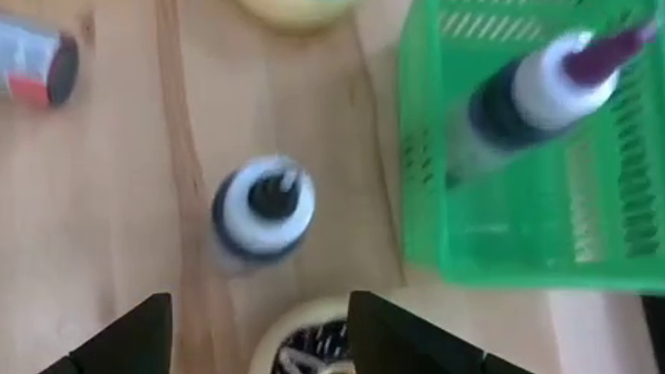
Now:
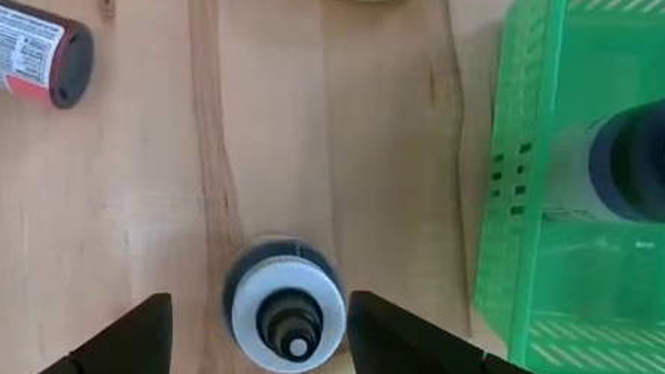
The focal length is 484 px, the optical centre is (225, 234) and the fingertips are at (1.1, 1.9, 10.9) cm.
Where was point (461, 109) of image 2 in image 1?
[375, 108]
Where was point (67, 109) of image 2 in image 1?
[55, 112]
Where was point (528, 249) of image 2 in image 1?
[439, 201]
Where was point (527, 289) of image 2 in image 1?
[443, 227]
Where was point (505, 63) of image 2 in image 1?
[402, 72]
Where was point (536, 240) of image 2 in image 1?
[443, 193]
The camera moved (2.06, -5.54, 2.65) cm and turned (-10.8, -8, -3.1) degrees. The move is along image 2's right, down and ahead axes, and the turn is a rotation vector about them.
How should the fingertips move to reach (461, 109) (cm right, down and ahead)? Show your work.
Same point in image 1: (375, 108)
Lens distortion: small
Without the rotation = (375, 108) rotated by (10.8, 8, 3.1) degrees = (478, 5)
Parallax in y = 5 − 109 = -104 px
Pixels from centre = 5 − 234 = -229 px
Depth = (focal length × move down − pixels from centre × move ahead) / parallax = (484 × (-5.54) − (-229) × 2.65) / (-104) = (-2681.36 − (-606.85)) / (-104) = -2074.51 / (-104) = 19.9 cm
Right of the camera = (x − centre x) × depth / focal length = (461 − 225) × 19.9 / 484 = 9.7 cm
Down from the camera = (y − centre y) × depth / focal length = (109 − 234) × 19.9 / 484 = -5.1 cm
From the fingertips = (right, down, depth) − fingertips = (9.7, -5.1, 19.9) − (1.1, 1.9, 10.9) = (8.6, -7.0, 9.0) cm
Between the fingers? no
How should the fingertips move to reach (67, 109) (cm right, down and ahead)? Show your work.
Same point in image 1: (55, 112)
Lens distortion: small
Without the rotation = (55, 112) rotated by (10.8, 8, 3.1) degrees = (128, 8)
Parallax in y = 8 − 109 = -101 px
Pixels from centre = 8 − 234 = -226 px
Depth = (focal length × move down − pixels from centre × move ahead) / parallax = (484 × (-5.54) − (-226) × 2.65) / (-101) = (-2681.36 − (-598.9)) / (-101) = -2082.46 / (-101) = 20.6 cm
Right of the camera = (x − centre x) × depth / focal length = (67 − 225) × 20.6 / 484 = -6.7 cm
Down from the camera = (y − centre y) × depth / focal length = (109 − 234) × 20.6 / 484 = -5.3 cm
From the fingertips = (right, down, depth) − fingertips = (-6.7, -5.3, 20.6) − (1.1, 1.9, 10.9) = (-7.8, -7.2, 9.7) cm
Between the fingers? no
